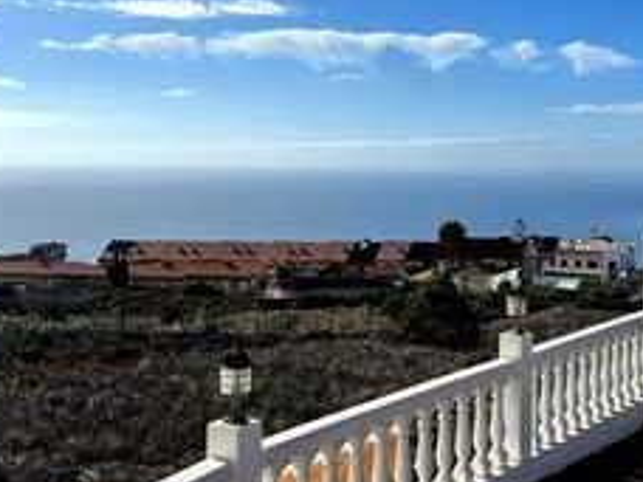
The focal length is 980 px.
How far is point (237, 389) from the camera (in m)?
4.91
